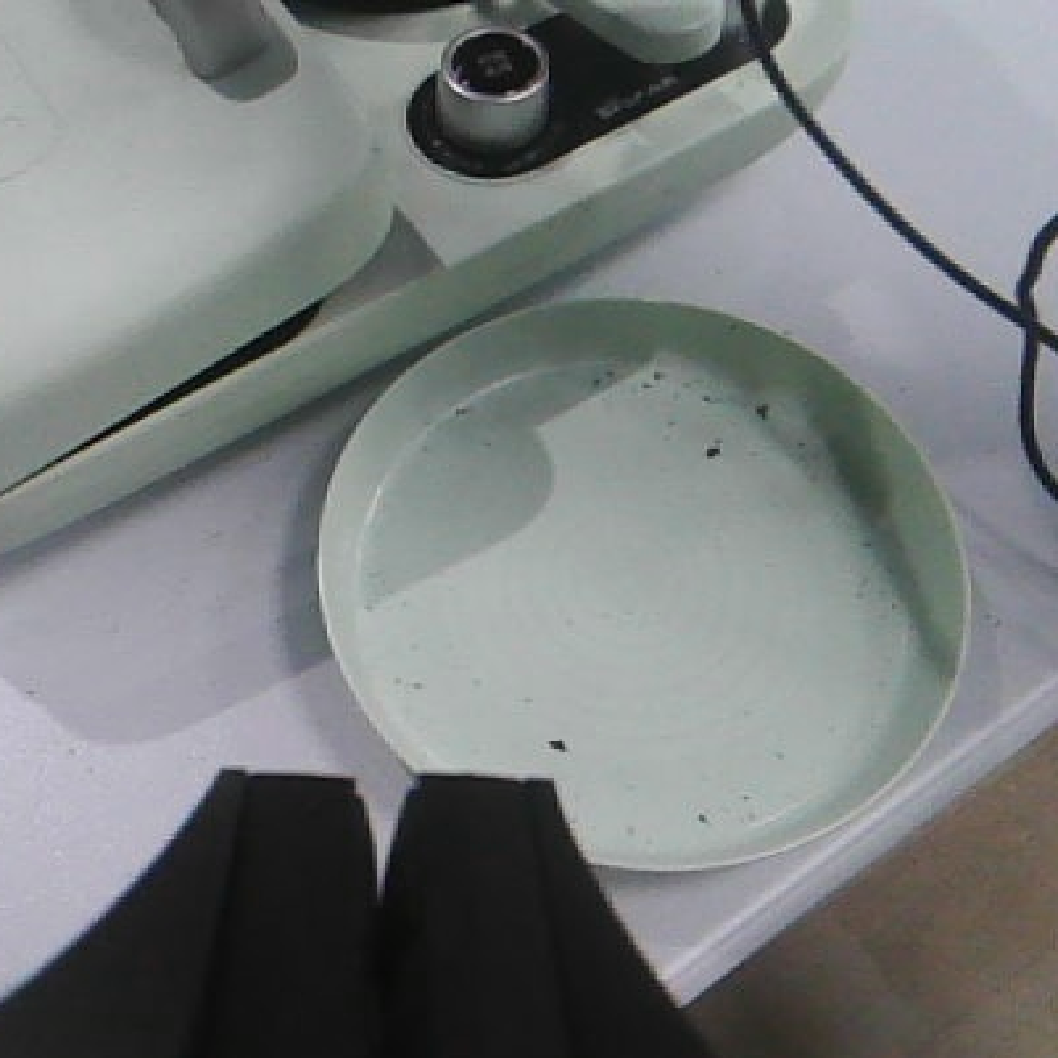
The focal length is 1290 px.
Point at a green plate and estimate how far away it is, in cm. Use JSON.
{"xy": [645, 565], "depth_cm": 38.8}
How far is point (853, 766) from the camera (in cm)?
35.6
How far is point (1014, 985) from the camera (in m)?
1.051
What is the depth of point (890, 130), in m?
0.474
